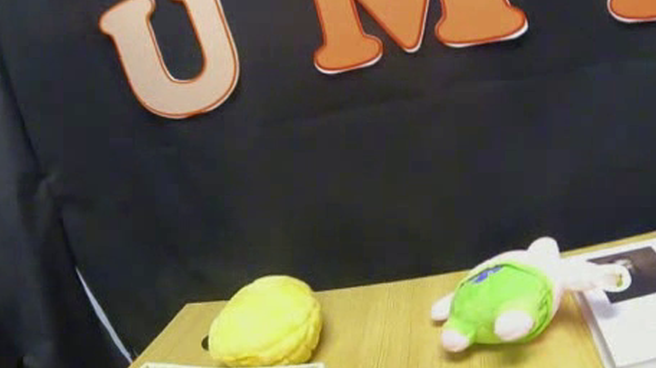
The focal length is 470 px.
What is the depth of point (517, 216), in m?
0.770
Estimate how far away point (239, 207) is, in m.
0.936
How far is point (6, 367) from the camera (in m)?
0.822
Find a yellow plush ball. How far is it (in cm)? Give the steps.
Pixel: (265, 329)
Edges: (213, 321), (321, 321)
Apparent span = 321 - 213 = 108 px
True span ≈ 14.5 cm
Distance = focal length · true span / apparent span = 470 · 14.5 / 108 = 63.1 cm
